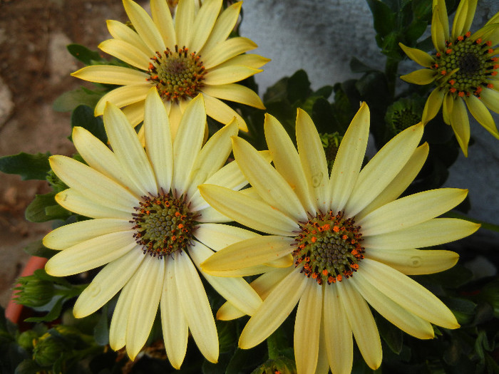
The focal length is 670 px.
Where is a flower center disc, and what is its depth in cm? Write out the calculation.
Pixel: (328, 248)
Endpoints: (313, 278), (342, 213)
Span in the image = sqrt((342 - 313)^2 + (278 - 213)^2) = 71 px
True span: about 1.7 cm
Depth = focal length * true span / span in the image = 670 * 1.7 / 71 = 16.0 cm
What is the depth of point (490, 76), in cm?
17.9
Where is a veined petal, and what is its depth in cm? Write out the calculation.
Pixel: (423, 234)
Endpoints: (362, 243), (479, 225)
Span in the image = sqrt((479 - 362)^2 + (243 - 225)^2) = 118 px
True span: about 2.5 cm
Depth = focal length * true span / span in the image = 670 * 2.5 / 118 = 14.2 cm
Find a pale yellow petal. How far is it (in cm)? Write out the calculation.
Pixel: (411, 211)
Endpoints: (361, 226), (467, 191)
Span in the image = sqrt((467 - 361)^2 + (226 - 191)^2) = 112 px
True span: about 2.4 cm
Depth = focal length * true span / span in the image = 670 * 2.4 / 112 = 14.4 cm
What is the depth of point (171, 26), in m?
0.180
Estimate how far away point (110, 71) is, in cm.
17.5
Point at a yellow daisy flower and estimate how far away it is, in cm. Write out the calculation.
Pixel: (148, 227)
Endpoints: (148, 92), (174, 366)
Span in the image = sqrt((174 - 148)^2 + (366 - 92)^2) = 275 px
True span: about 6.5 cm
Depth = focal length * true span / span in the image = 670 * 6.5 / 275 = 15.8 cm
